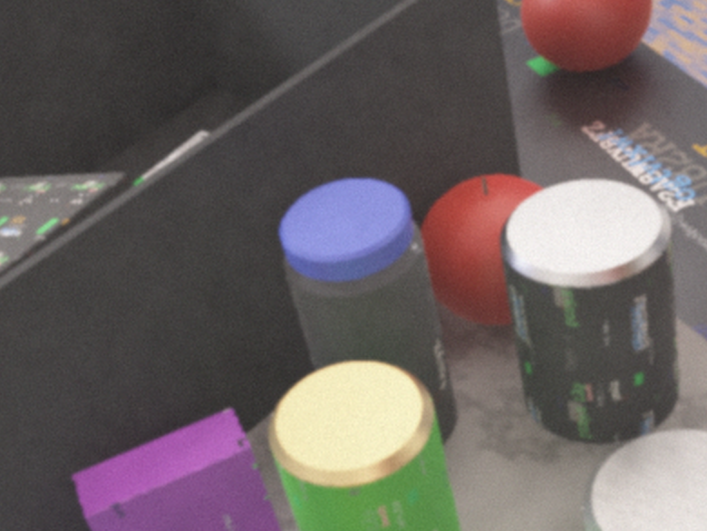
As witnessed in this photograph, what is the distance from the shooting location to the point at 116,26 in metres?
0.869

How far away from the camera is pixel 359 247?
54.4 centimetres

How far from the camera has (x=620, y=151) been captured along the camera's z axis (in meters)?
0.797

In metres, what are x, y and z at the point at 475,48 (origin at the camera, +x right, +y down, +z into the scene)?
(0.065, -0.117, 0.686)

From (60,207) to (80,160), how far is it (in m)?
0.272

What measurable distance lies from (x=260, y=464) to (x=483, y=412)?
11.8cm

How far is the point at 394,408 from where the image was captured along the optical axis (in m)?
0.491

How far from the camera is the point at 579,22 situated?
0.824 metres

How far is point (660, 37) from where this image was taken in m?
2.151

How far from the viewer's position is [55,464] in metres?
0.579

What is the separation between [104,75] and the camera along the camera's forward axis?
876 millimetres

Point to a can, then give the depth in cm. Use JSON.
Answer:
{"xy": [691, 528], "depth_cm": 52.9}

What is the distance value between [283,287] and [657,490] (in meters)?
0.210

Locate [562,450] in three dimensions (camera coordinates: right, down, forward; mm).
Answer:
(101, 90, 619)
